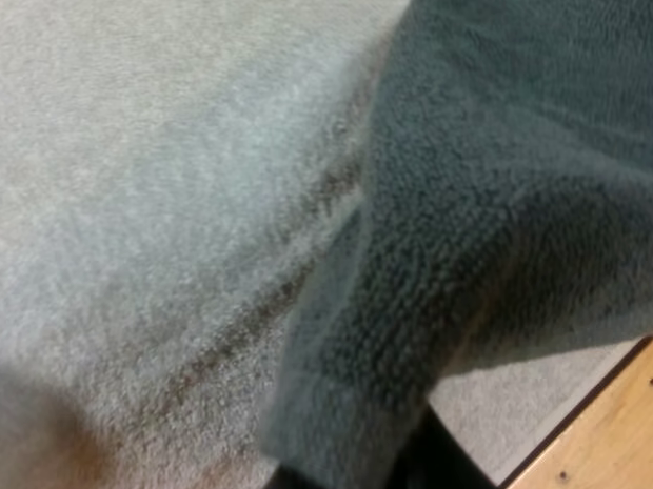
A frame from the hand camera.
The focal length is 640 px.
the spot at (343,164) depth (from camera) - 0.325 m.
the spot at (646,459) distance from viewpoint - 0.313 m.
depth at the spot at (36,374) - 0.319 m.
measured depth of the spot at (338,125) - 0.328 m.
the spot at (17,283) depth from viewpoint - 0.324 m.
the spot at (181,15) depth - 0.335 m.
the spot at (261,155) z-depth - 0.329 m.
